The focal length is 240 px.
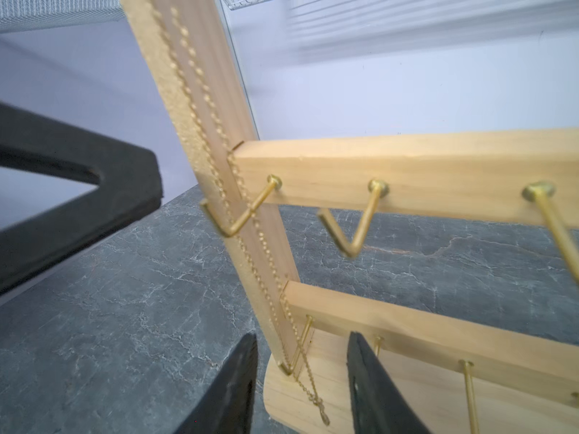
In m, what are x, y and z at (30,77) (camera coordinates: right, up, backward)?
(-0.387, 0.194, -0.375)

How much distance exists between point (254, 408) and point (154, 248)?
0.286 metres

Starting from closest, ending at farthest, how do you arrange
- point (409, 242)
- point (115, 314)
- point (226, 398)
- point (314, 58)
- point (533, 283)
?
1. point (226, 398)
2. point (533, 283)
3. point (409, 242)
4. point (115, 314)
5. point (314, 58)

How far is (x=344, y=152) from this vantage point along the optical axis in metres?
0.079

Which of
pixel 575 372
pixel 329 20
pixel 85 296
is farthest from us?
pixel 329 20

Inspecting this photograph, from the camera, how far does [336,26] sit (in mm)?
394

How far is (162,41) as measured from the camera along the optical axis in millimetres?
74

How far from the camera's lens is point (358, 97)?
1.396 feet

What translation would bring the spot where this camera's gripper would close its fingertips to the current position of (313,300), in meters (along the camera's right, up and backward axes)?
(0.010, 0.003, -0.046)

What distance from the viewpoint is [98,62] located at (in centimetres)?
42.6

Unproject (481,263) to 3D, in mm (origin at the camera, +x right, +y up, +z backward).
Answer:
(195, -43, -239)

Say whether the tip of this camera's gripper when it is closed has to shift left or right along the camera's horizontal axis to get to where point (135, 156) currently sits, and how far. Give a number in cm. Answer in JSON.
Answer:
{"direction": "left", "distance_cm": 5.8}

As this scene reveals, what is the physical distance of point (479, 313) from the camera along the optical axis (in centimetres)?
20.5

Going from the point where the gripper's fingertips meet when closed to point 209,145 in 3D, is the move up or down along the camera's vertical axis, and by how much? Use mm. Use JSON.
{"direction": "up", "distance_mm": 73}

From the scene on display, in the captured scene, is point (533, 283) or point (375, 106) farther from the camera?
point (375, 106)

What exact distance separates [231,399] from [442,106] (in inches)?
16.59

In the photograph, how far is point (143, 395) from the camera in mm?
224

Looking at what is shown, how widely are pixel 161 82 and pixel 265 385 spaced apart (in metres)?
0.198

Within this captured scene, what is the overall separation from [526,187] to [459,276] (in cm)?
21.3

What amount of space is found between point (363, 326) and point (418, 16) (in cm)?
38.9

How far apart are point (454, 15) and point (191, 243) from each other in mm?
462

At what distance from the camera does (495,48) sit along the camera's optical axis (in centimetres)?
28.3

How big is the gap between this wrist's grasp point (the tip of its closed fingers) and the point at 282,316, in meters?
0.048

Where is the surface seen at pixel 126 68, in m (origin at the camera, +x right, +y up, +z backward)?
(-0.300, 0.256, -0.455)

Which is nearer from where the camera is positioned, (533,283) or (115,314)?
(533,283)

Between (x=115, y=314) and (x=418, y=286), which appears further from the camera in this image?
(x=115, y=314)

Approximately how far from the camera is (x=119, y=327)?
11.36 inches
